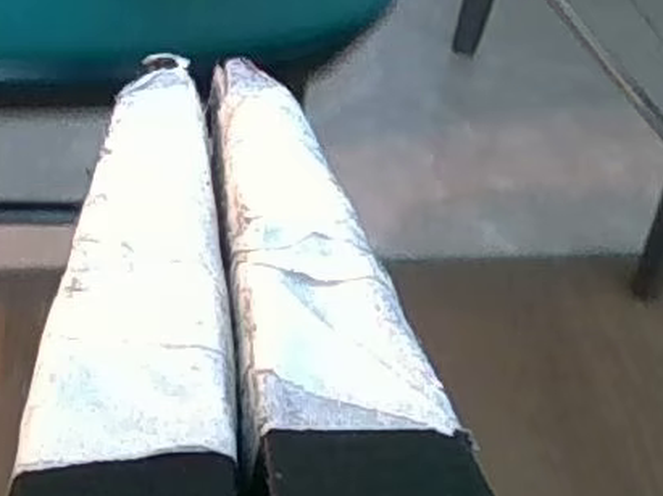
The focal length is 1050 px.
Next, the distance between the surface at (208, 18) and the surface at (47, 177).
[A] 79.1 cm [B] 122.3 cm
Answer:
[A] 79.1 cm
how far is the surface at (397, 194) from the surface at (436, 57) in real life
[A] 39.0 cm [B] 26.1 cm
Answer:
[B] 26.1 cm
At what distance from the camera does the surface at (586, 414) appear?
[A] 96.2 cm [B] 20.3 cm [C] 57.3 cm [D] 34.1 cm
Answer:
[A] 96.2 cm
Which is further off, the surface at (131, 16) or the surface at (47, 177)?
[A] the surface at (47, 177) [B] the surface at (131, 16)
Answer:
[A] the surface at (47, 177)
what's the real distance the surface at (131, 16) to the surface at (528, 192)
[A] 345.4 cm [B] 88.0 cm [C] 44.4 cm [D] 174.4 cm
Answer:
[B] 88.0 cm
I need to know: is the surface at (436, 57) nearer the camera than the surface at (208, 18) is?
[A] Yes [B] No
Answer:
[B] No
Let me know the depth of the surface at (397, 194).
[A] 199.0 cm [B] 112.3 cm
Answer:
[B] 112.3 cm
